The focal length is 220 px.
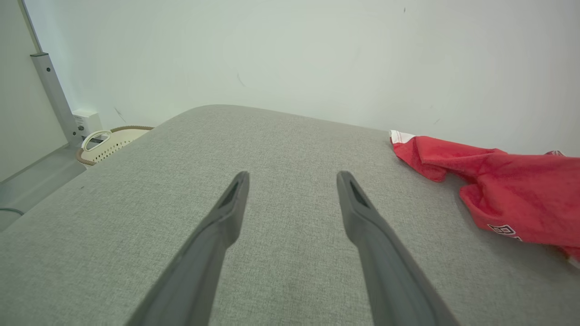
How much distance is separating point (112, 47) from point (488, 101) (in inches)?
40.71

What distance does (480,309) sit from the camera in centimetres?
16.4

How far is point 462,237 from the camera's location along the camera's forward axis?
215 mm

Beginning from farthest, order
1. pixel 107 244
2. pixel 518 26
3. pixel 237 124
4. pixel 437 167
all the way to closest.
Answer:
1. pixel 518 26
2. pixel 237 124
3. pixel 437 167
4. pixel 107 244

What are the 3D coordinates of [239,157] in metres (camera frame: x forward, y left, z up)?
(0.298, 0.063, -0.001)

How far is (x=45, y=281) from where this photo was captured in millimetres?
162

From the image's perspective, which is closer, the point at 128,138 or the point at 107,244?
the point at 107,244

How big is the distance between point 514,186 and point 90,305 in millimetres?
393

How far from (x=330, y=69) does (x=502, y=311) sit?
20.74 inches

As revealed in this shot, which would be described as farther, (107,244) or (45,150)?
(45,150)

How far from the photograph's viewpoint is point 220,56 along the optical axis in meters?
0.590

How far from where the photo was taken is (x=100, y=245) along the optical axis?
0.619ft

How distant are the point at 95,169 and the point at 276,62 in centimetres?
44.8

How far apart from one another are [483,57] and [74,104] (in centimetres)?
122.2

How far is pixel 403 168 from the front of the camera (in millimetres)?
305

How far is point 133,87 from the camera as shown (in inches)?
26.62

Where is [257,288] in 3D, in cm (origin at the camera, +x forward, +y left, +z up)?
(17.0, 2.3, -10.2)

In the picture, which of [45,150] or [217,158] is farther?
[45,150]

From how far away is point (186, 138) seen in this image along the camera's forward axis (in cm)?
33.7

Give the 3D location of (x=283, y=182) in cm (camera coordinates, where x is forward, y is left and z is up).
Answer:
(26.0, 0.4, -3.0)

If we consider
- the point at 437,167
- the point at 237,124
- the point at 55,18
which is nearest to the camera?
the point at 437,167

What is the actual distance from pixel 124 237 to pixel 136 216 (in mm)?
23

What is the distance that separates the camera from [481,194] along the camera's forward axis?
24.5 centimetres
